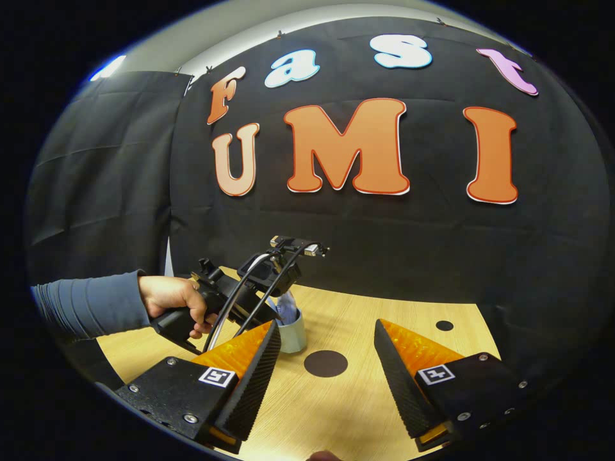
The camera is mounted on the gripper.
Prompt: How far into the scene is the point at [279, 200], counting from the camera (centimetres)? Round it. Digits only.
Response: 68

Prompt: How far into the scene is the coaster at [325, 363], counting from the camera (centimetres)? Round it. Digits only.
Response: 31

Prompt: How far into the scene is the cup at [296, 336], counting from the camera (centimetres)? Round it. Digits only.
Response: 35

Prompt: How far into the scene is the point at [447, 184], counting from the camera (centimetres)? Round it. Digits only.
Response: 41

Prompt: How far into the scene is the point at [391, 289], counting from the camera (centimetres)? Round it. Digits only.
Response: 56

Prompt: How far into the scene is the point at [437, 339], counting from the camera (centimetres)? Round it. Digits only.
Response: 34

